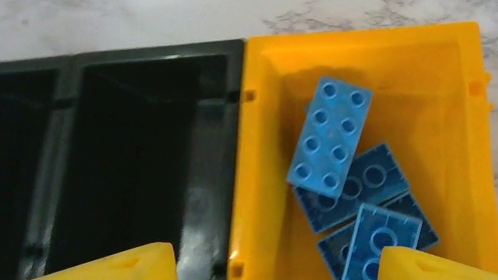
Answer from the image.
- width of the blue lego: 3.1cm.
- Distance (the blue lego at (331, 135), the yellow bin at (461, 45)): 8.0cm.
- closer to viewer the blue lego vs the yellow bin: The yellow bin.
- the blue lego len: 6.4cm.
